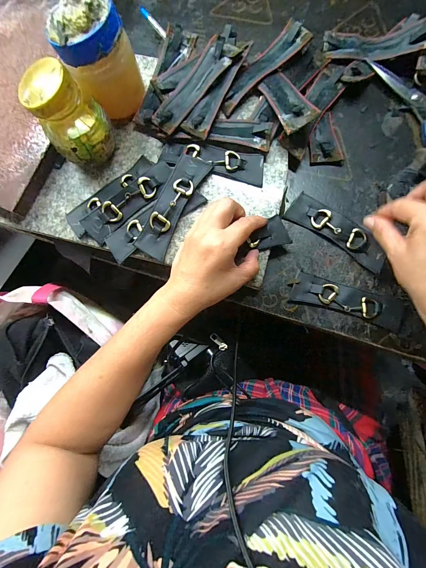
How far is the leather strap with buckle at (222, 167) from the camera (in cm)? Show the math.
Edge pixels: (163, 147), (263, 173)
True size ≈ 13.0 cm
Apparent size = √((263 - 163)² + (173 - 147)²) = 103 px
Focal length ≈ 260 px
Distance = focal length · true size / apparent size = 260 · 13.0 / 103 = 32.8 cm
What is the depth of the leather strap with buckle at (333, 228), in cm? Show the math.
Edge pixels: (291, 203), (384, 260)
True size ≈ 13.6 cm
Apparent size = √((384 - 291)² + (260 - 203)²) = 109 px
Distance = focal length · true size / apparent size = 260 · 13.6 / 109 = 32.4 cm
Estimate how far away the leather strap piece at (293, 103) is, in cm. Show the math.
Edge pixels: (272, 74), (305, 125)
True size ≈ 7.5 cm
Apparent size = √((305 - 272)² + (125 - 74)²) = 61 px
Distance = focal length · true size / apparent size = 260 · 7.5 / 61 = 32.0 cm
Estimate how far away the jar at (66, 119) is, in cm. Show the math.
Edge pixels: (29, 67), (106, 162)
True size ≈ 13.5 cm
Apparent size = √((106 - 29)² + (162 - 67)²) = 122 px
Distance = focal length · true size / apparent size = 260 · 13.5 / 122 = 28.8 cm
